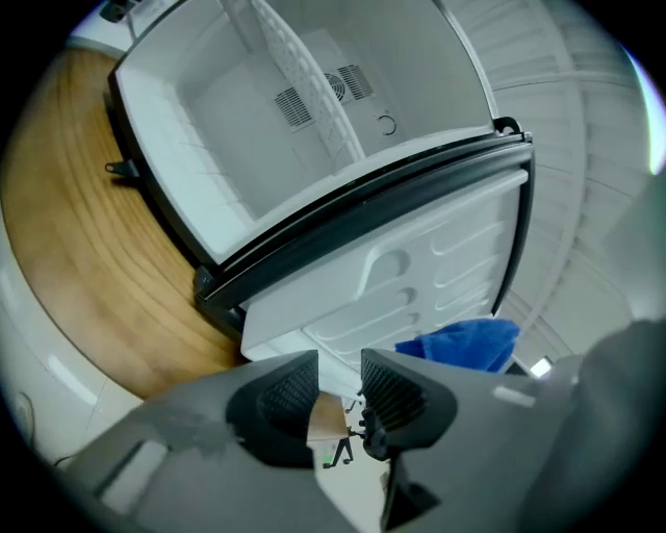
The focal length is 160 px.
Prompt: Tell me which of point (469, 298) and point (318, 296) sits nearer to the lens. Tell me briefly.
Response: Point (318, 296), by the look of it.

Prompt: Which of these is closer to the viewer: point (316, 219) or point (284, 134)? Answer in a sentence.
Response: I'd say point (316, 219).

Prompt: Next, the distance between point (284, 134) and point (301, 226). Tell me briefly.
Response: Roughly 0.297 m in a straight line.

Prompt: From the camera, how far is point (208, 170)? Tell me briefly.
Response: Depth: 0.190 m.

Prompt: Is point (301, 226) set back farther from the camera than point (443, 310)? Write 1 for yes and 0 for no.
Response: 0

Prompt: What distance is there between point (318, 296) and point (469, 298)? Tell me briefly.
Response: Close to 0.281 m.

